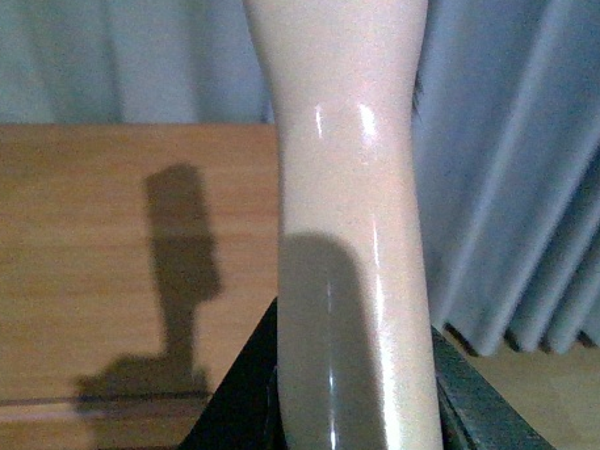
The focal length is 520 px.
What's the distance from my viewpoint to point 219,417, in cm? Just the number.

6.9

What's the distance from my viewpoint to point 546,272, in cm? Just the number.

92.9

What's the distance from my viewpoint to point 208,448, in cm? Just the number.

6.5

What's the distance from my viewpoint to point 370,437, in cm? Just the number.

6.7

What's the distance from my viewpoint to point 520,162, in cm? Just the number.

78.7

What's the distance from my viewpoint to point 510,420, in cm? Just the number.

7.0

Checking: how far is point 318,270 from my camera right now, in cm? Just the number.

7.4

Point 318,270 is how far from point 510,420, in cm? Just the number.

3.2

